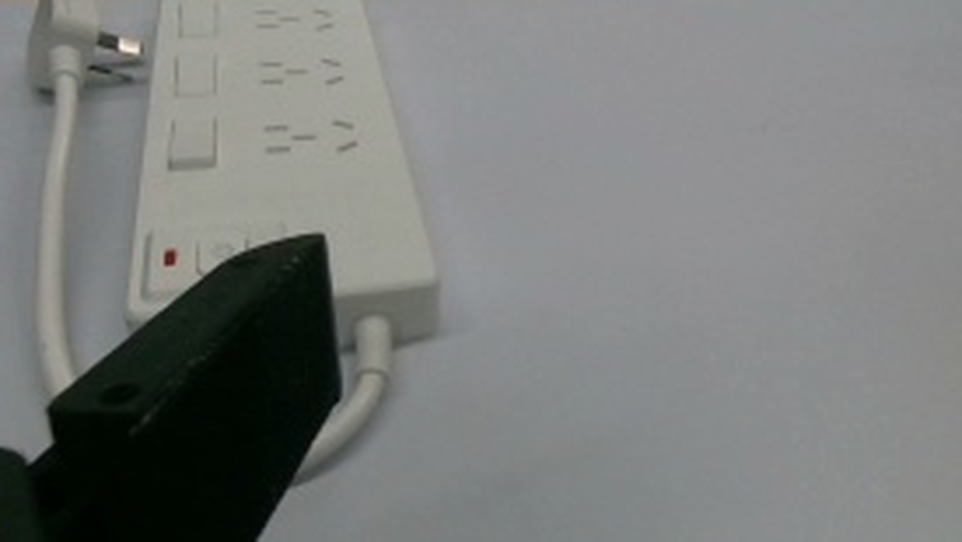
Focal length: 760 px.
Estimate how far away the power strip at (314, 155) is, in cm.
25.1
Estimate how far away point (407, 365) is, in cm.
23.7
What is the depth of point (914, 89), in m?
0.446
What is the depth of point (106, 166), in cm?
27.9
